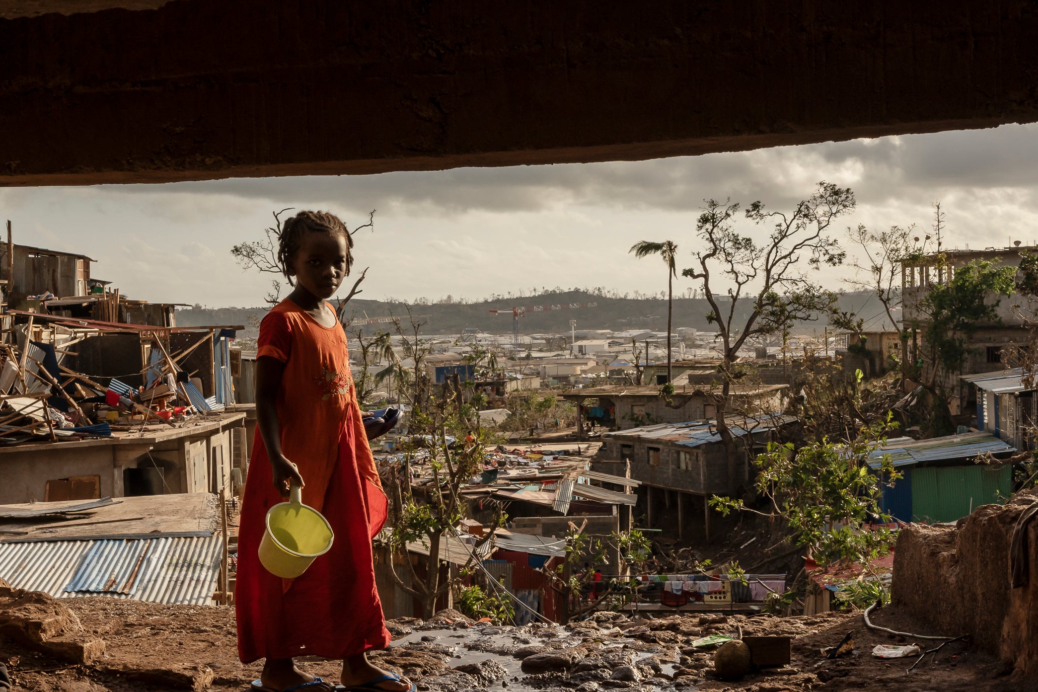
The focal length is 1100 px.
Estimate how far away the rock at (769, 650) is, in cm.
428.9
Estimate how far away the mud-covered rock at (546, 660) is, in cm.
433.6
